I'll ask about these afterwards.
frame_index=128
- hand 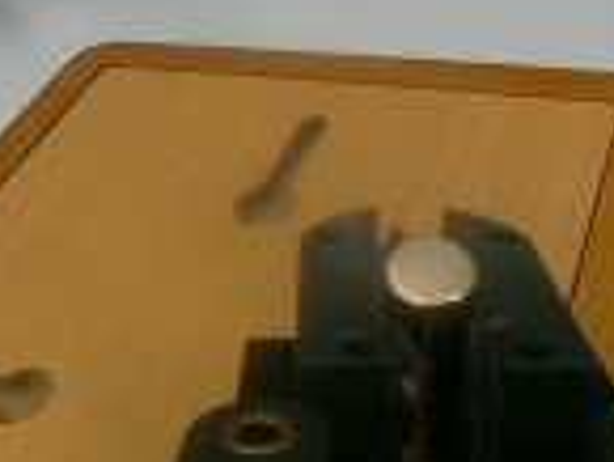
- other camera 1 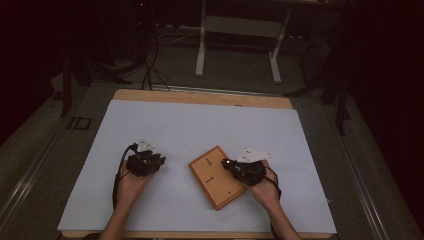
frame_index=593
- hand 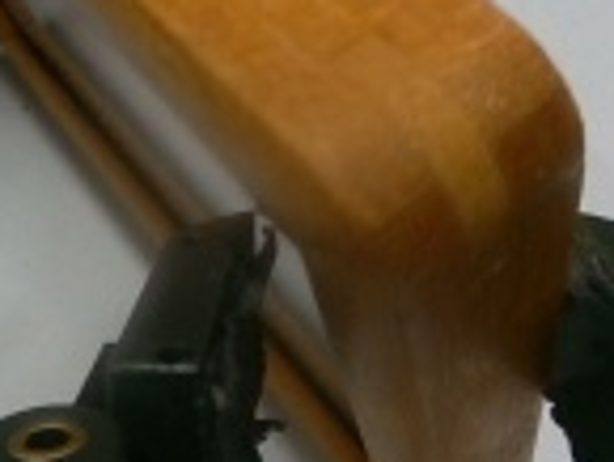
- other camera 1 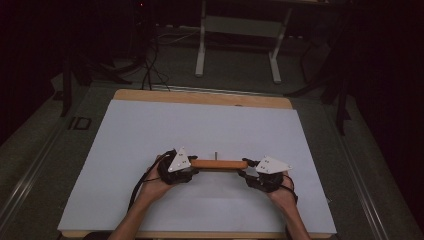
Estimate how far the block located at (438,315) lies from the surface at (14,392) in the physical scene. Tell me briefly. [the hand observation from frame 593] Looks like 4.8in.
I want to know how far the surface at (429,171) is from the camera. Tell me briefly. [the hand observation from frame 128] Looks like 5.9in.
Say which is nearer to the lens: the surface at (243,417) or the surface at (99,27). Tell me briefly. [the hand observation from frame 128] The surface at (243,417), by the look of it.
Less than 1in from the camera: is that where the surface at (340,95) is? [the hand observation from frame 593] No
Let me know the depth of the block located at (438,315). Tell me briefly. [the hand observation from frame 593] 2.9in.
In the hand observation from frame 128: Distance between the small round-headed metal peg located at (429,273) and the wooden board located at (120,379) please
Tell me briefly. About 1.6in apart.
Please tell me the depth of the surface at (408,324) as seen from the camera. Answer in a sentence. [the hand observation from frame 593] Its depth is about 2.8in.
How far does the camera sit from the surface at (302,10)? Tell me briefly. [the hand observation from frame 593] About 2.8in from the camera.
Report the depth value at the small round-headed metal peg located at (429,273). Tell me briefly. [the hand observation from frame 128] Looks like 3.6in.
